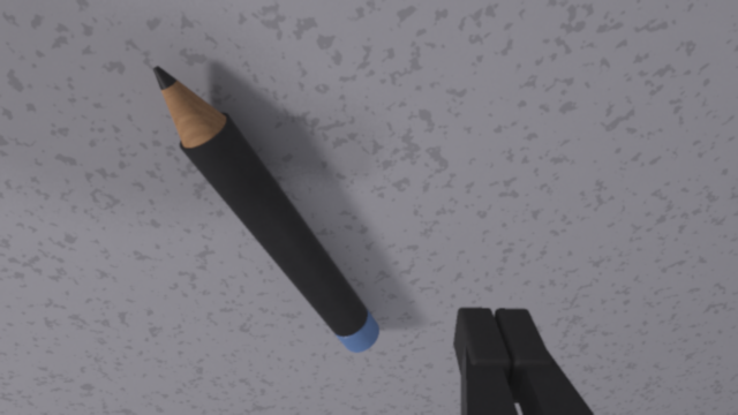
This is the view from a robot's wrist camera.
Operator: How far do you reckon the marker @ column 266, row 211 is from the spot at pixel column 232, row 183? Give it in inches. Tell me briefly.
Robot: That's roughly 0.6 inches.
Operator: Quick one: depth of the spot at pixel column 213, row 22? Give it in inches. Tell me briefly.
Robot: 5.6 inches from the camera.
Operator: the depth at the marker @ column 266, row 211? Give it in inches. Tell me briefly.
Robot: The depth is 6.5 inches.
